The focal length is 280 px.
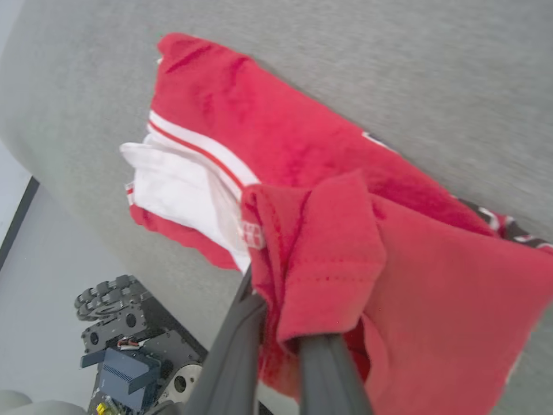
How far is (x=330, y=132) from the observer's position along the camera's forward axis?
16.3cm

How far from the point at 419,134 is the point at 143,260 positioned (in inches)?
9.62

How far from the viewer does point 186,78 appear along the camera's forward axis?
0.189 meters

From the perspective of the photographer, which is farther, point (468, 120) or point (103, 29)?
point (103, 29)

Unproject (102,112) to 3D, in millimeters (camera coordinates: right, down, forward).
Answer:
(-174, -95, 280)

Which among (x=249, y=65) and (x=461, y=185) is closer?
(x=461, y=185)

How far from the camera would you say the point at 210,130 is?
184 millimetres

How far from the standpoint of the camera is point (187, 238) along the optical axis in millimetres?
205

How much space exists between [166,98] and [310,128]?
0.328ft

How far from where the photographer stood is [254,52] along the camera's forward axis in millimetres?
211

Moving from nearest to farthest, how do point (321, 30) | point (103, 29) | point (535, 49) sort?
point (535, 49), point (321, 30), point (103, 29)

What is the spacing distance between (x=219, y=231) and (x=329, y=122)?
9.1 cm

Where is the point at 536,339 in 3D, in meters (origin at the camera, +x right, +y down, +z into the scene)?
(0.128, 0.065, 0.138)

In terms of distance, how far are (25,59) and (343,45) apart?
42.9 centimetres

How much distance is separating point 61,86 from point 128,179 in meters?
0.162

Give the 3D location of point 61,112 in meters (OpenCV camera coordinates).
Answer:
(-0.243, -0.108, 0.312)

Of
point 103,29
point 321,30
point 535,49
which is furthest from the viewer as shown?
point 103,29

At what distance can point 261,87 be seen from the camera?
0.596 feet

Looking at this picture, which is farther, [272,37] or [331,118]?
[272,37]

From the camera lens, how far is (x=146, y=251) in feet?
0.850

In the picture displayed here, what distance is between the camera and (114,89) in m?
0.272

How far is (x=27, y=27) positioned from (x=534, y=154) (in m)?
0.577

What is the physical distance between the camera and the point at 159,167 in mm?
191
